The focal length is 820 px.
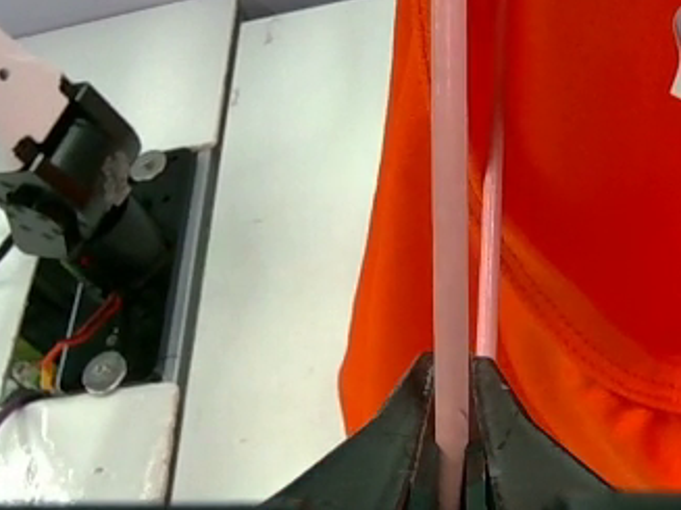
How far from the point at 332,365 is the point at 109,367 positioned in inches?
5.93

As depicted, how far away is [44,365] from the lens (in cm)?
53.7

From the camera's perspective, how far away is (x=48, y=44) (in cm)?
79.3

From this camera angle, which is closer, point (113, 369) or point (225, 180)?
point (113, 369)

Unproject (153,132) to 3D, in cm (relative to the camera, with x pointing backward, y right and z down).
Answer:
(-67.9, -14.7, -9.8)

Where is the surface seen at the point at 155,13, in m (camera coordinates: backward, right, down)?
(-0.772, -0.166, -0.219)

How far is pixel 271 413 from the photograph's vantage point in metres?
0.503

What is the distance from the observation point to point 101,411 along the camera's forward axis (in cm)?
54.3

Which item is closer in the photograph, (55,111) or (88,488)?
(55,111)

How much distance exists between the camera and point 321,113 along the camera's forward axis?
638 mm

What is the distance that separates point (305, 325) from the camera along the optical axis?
0.532m

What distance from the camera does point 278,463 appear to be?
483mm

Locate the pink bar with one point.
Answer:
[448,73]

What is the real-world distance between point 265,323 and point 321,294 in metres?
0.041

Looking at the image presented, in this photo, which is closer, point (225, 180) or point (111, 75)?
point (225, 180)

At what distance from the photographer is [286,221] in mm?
588

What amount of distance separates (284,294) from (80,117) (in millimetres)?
164

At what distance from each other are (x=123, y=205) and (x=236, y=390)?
13.9cm
